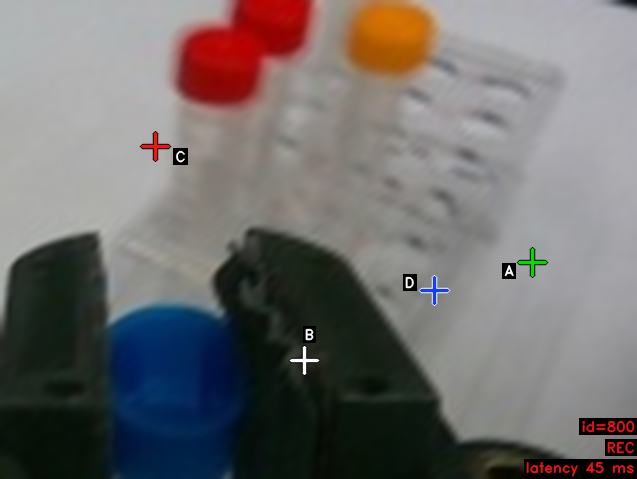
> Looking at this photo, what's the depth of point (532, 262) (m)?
~0.400 metres.
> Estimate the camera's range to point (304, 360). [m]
~0.083 metres.
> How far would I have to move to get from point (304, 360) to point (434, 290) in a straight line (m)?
~0.193 metres.
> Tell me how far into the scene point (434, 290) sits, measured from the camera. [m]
~0.273 metres.
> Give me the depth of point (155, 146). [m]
~0.417 metres.
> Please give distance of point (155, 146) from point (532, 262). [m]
~0.151 metres.
